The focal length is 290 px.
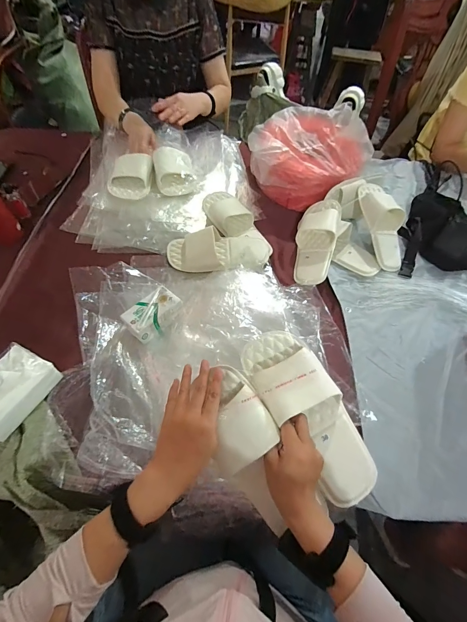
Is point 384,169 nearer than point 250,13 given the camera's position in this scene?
Yes

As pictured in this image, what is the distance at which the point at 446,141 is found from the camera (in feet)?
2.915

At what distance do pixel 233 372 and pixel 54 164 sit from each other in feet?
2.862

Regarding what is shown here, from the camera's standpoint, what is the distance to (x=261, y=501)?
42.8 centimetres

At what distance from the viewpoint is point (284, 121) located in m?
0.771

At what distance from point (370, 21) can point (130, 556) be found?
262.6 cm

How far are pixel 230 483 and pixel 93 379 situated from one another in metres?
0.290

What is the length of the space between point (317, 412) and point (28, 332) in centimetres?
56.6

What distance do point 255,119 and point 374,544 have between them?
5.129 ft

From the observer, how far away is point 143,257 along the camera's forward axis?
68.3cm

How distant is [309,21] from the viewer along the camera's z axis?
1828 mm

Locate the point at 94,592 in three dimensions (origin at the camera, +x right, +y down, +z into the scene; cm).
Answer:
(-14.5, 29.4, 30.2)

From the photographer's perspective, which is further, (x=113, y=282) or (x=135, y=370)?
(x=113, y=282)

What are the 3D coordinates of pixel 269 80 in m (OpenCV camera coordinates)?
(0.138, -0.895, 1.124)

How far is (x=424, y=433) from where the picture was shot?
514 millimetres

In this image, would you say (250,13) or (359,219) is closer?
(359,219)

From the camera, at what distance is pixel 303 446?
37.4cm

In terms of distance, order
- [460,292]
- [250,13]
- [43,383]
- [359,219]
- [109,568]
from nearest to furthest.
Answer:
[109,568] → [43,383] → [460,292] → [359,219] → [250,13]

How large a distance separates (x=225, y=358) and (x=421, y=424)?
372mm

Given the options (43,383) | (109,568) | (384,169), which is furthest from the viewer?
(384,169)

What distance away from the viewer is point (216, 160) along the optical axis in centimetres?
85.6

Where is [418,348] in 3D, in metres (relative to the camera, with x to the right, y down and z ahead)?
(0.382, 0.078, 0.598)

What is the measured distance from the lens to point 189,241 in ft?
2.199
